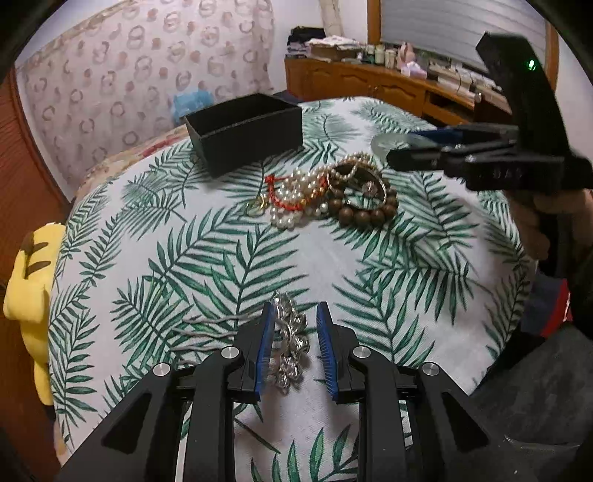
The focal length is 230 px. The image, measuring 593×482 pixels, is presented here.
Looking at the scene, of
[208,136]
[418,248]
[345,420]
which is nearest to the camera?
[345,420]

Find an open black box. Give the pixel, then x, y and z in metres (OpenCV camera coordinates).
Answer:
[245, 132], at (-0.057, -0.133, 0.222)

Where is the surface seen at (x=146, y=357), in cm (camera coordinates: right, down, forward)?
(-11.1, 7.8, 12.8)

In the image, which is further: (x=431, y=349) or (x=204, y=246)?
(x=204, y=246)

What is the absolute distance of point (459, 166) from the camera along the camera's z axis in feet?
0.337

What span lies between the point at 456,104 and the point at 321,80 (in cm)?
110.7

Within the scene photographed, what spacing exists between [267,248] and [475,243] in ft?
0.657

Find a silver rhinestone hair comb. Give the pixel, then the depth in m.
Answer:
[293,345], 0.127 m

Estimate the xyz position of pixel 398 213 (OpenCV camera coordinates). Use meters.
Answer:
(0.097, -0.037, 0.200)

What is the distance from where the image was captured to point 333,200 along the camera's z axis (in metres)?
0.194

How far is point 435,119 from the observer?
982 millimetres

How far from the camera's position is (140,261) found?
18.1 centimetres

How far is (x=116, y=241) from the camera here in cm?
19.9

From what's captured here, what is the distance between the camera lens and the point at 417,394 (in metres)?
0.056

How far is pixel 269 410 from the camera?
10.9 cm

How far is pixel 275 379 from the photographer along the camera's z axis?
0.118m

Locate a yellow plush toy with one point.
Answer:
[33,286]

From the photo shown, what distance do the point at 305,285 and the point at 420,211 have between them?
13.9cm

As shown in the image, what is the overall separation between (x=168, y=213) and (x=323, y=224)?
6.48 inches

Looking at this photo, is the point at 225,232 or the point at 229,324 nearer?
the point at 229,324
